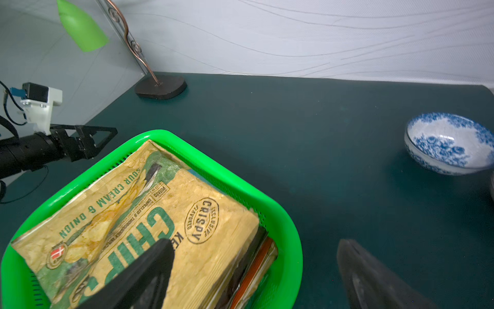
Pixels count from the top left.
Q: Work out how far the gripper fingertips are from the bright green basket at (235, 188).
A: 15.1 centimetres
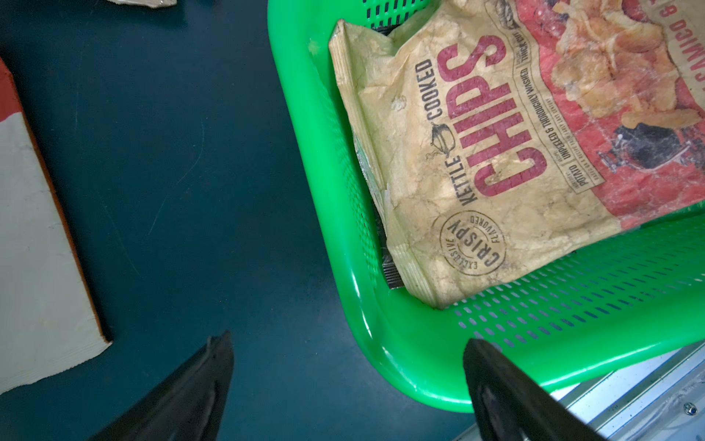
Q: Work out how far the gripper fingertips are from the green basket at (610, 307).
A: 15.8 centimetres
